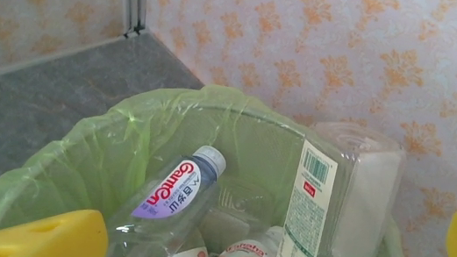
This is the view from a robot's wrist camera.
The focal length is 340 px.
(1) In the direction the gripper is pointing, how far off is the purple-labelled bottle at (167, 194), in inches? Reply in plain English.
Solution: The purple-labelled bottle at (167, 194) is 5.4 in ahead.
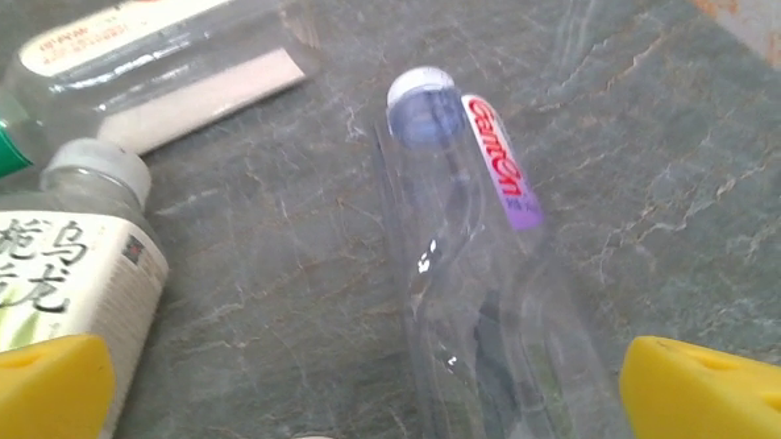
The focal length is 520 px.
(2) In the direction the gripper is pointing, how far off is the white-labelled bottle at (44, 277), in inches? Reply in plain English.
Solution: The white-labelled bottle at (44, 277) is 2.4 in ahead.
